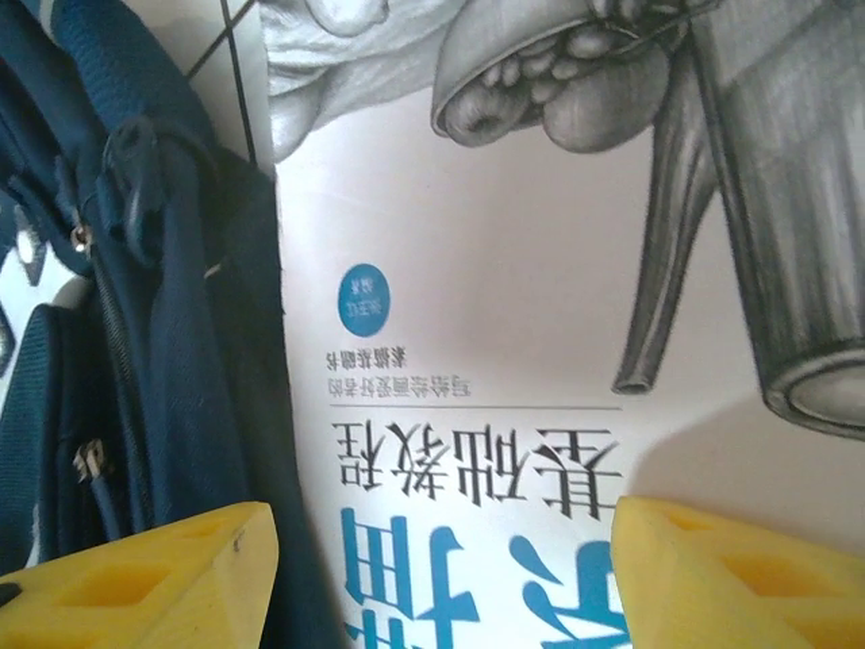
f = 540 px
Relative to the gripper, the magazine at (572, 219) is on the right.
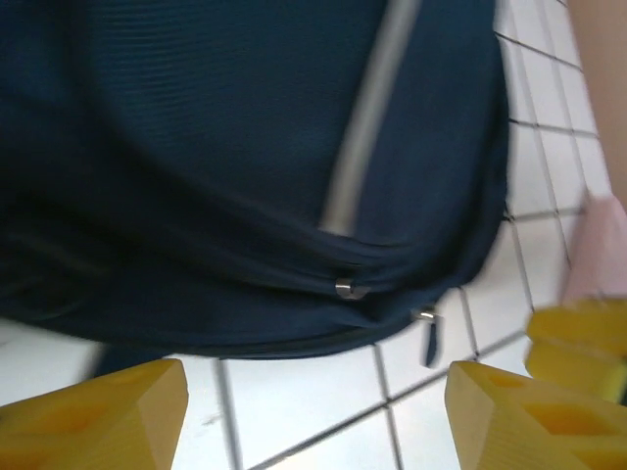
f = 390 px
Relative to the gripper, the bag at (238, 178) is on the left.
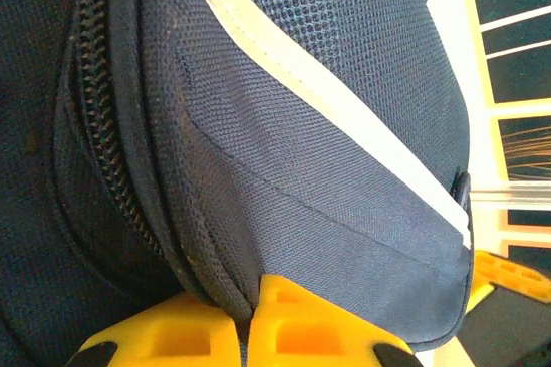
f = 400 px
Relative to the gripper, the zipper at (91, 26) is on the left.
